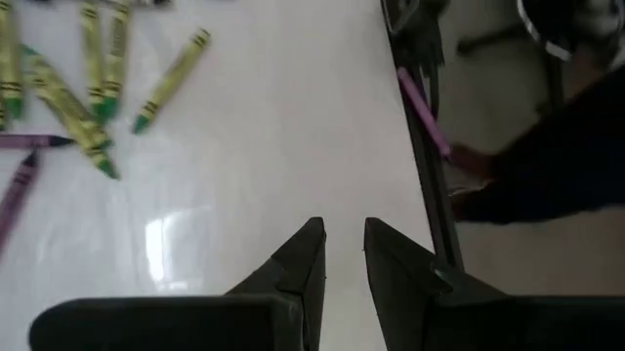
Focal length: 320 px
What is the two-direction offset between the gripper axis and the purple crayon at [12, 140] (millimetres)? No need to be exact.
You'd go 197 millimetres left and 12 millimetres up.
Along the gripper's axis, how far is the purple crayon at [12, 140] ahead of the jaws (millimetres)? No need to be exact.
92 millimetres.
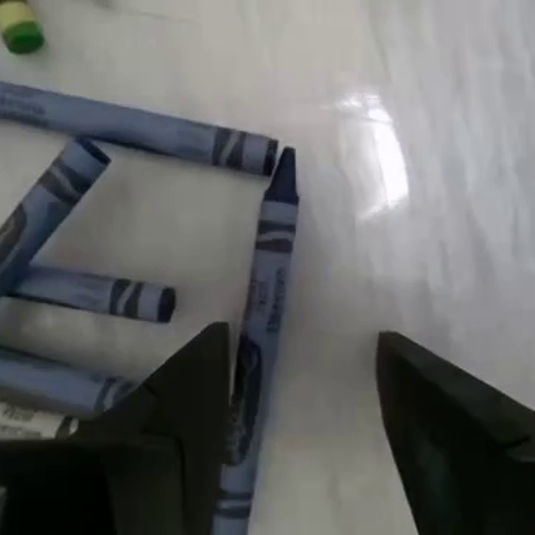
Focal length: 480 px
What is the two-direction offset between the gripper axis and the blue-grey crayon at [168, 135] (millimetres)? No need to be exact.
You'd go 31 millimetres left and 46 millimetres up.
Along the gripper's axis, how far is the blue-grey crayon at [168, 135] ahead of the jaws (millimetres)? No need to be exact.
10 millimetres.
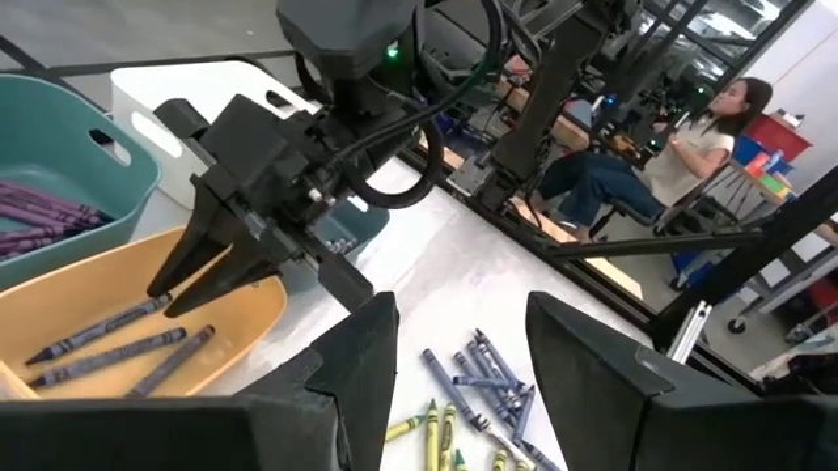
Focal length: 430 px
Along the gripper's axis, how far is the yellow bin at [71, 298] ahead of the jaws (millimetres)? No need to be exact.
139 millimetres.
